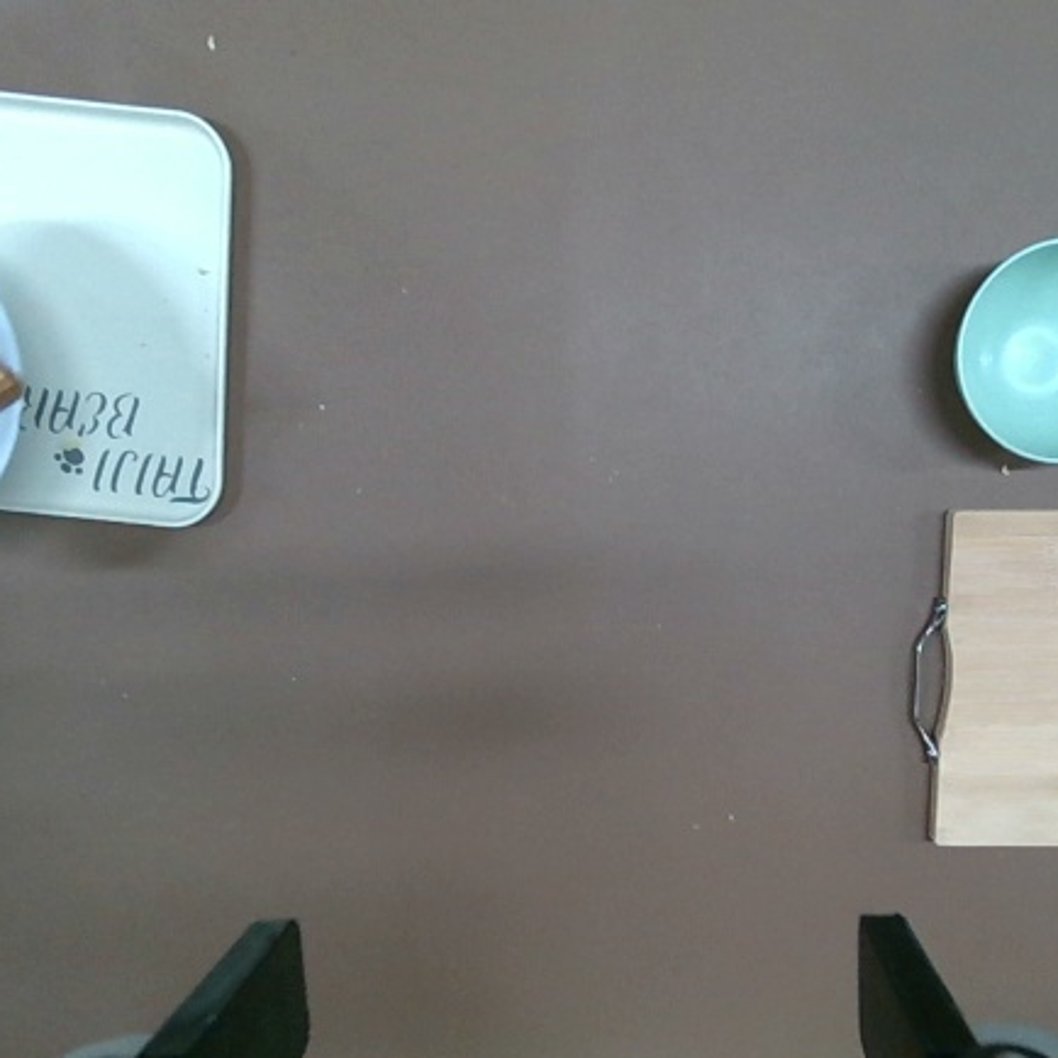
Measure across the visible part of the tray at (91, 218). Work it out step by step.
Real size ≈ 26.7 cm
Edge pixels: (34, 514), (48, 99)
Size in the image = √((48 - 34)² + (514 - 99)²) = 415 px
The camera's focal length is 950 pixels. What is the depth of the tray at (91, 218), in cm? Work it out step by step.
Depth = focal length · real size / size in the image = 950 · 26.7 / 415 = 61.1 cm
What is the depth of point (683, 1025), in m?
0.696
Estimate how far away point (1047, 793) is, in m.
0.656
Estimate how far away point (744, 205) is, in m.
0.604
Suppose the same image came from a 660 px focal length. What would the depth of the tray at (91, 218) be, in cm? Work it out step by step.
Depth = focal length · real size / size in the image = 660 · 26.7 / 415 = 42.5 cm
